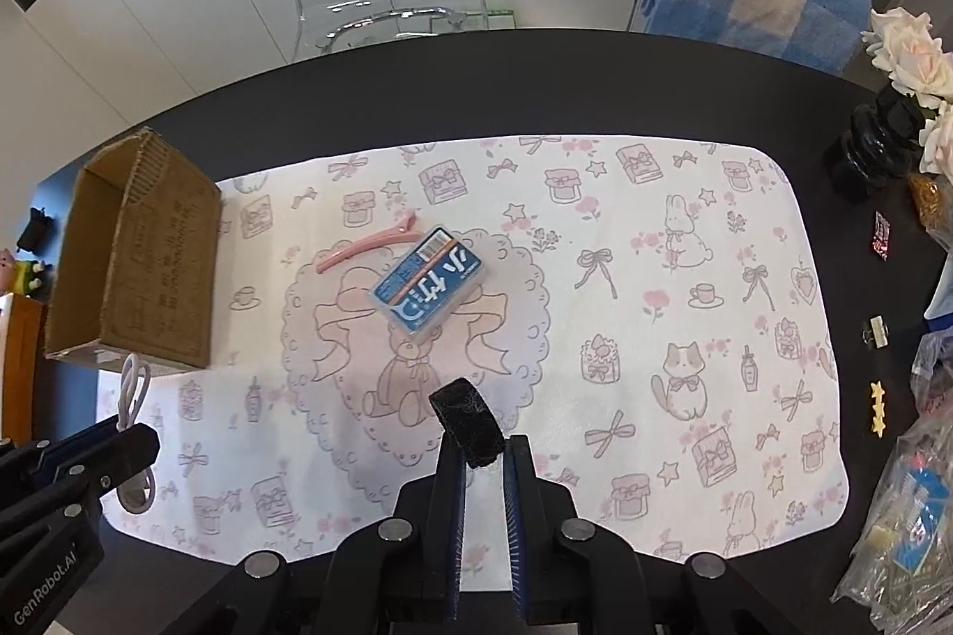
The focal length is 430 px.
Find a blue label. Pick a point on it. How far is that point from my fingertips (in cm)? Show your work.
Where the fingertips would meet: at (481, 456), depth ≈ 12.9 cm
Blue label: at (432, 285), depth ≈ 31.4 cm
Ahead = object depth - fingertip depth = 31.4 - 12.9 = 18.5 cm
Right of the fingertips ≈ -3.5 cm
Down from the fingertips ≈ -7.5 cm
Distance = √(ahead² + right² + down²) = √(18.5² + (-3.5)² + (-7.5)²) = 20.3 cm
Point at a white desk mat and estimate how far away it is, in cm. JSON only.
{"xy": [617, 341], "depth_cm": 32.7}
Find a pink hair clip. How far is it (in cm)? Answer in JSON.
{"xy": [366, 247], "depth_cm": 35.2}
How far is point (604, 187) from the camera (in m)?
0.355
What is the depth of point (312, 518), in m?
0.312
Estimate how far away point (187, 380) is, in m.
0.344
